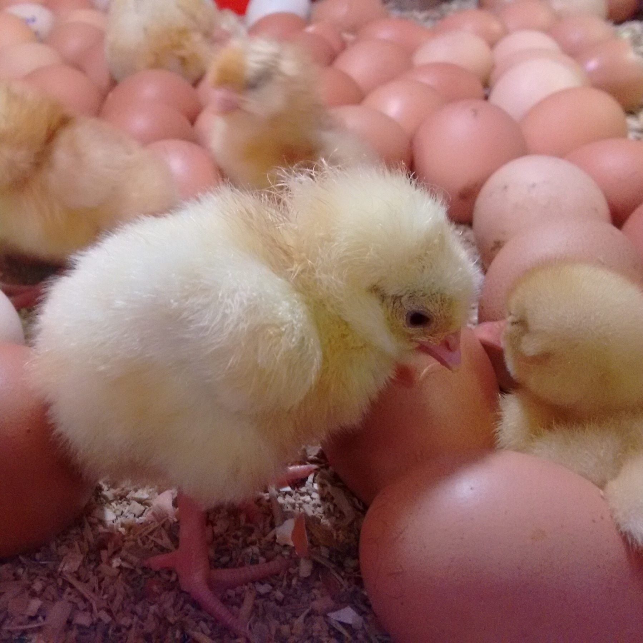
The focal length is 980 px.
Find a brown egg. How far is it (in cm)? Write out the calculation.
Pixel: (419, 422)
Edges: (340, 475), (492, 372)
Size in the image = √((492 - 340)² + (475 - 372)²) = 184 px
Physical size ≈ 4.2 cm
Depth = focal length · physical size / size in the image = 980 · 4.2 / 184 = 22.4 cm
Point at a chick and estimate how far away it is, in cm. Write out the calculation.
Pixel: (245, 337)
Edges: (67, 443), (444, 215)
Size in the image = √((444 - 67)² + (443 - 215)²) = 441 px
Physical size ≈ 9.1 cm
Depth = focal length · physical size / size in the image = 980 · 9.1 / 441 = 20.2 cm
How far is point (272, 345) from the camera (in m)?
0.191
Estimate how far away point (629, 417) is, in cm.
22.5
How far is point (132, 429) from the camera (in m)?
0.202
